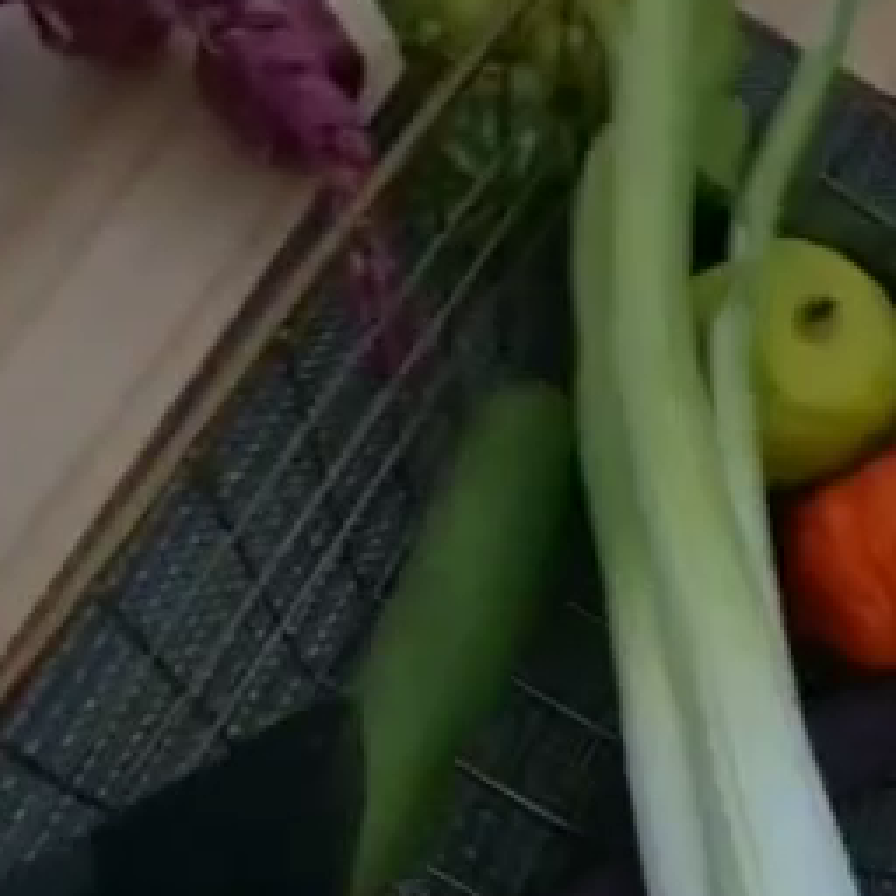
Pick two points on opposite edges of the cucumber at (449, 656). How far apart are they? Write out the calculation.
Real size ≈ 3.5 cm
Endpoints: (377, 624), (508, 683)
Apparent size = sqrt((508 - 377)^2 + (683 - 624)^2) = 144 px
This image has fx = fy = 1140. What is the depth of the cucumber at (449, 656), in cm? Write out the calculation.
Distance from the camera = focal length * real size / apparent size = 1140 * 3.5 / 144 = 27.7 cm
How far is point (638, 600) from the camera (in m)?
0.268
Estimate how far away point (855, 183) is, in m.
0.410
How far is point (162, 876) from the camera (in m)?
0.068
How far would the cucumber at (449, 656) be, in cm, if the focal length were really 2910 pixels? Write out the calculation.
Distance from the camera = focal length * real size / apparent size = 2910 * 3.5 / 144 = 70.7 cm
